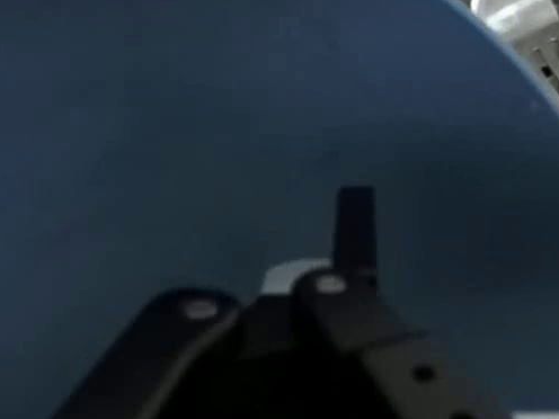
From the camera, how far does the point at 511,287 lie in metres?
0.186

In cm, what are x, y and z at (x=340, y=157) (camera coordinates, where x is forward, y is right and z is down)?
(18.3, 1.4, -1.2)

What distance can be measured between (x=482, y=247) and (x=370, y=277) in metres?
0.066

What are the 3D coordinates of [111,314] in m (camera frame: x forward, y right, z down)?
(0.180, -0.035, 0.022)

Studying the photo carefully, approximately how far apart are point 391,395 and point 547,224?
101 millimetres

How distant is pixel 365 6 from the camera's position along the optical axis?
0.533ft

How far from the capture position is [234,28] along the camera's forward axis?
0.531ft

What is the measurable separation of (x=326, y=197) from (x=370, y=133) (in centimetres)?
1.9

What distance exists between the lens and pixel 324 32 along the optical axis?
165 millimetres

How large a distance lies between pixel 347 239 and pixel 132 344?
0.143 feet

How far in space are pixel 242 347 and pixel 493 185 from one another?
0.277 ft

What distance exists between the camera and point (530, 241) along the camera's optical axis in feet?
0.597

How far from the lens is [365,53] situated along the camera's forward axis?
0.554 feet

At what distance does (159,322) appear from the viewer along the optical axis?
116 mm

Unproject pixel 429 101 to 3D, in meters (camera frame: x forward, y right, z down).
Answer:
(0.175, 0.032, -0.023)

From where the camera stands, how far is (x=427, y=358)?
98 millimetres

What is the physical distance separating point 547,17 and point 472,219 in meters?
0.083

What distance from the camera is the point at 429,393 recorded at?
9.2 centimetres
